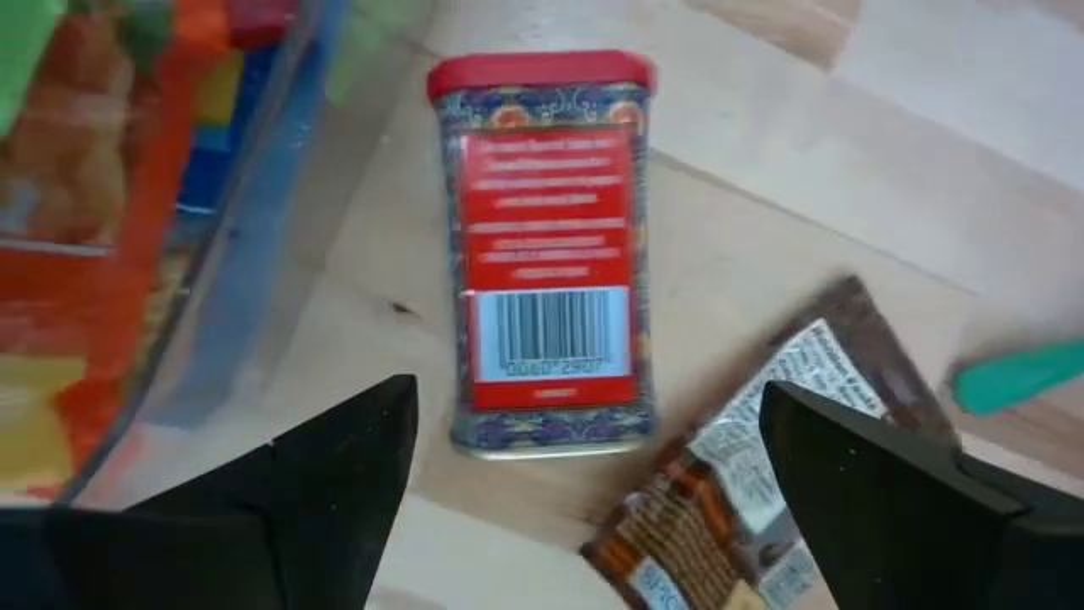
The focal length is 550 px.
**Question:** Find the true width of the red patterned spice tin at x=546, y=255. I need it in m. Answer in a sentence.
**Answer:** A grasp on the red patterned spice tin at x=546, y=255 requires a jaw opening of about 0.038 metres.

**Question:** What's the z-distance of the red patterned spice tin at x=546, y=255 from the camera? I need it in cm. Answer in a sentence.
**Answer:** The camera is separated from the red patterned spice tin at x=546, y=255 by 10.8 centimetres.

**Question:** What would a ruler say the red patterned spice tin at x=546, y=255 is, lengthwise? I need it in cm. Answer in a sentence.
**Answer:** End to end, the red patterned spice tin at x=546, y=255 spans about 7.8 centimetres.

